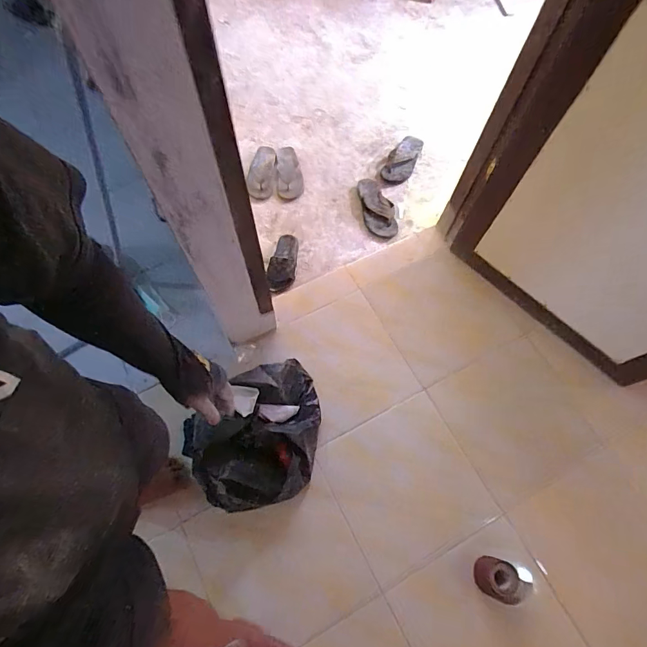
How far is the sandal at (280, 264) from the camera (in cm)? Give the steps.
Edges: (285, 234), (278, 293)
True size ≈ 21.0 cm
Size in pixels = √((285 - 278)² + (293 - 234)²) = 59 px
Focal length ≈ 410 px
Distance from the camera = focal length × true size / size in pixels = 410 × 21.0 / 59 = 145.9 cm
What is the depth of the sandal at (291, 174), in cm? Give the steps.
Edges: (289, 146), (289, 201)
True size ≈ 21.8 cm
Size in pixels = 201 - 146 = 55 px
Distance from the camera = focal length × true size / size in pixels = 410 × 21.8 / 55 = 162.5 cm
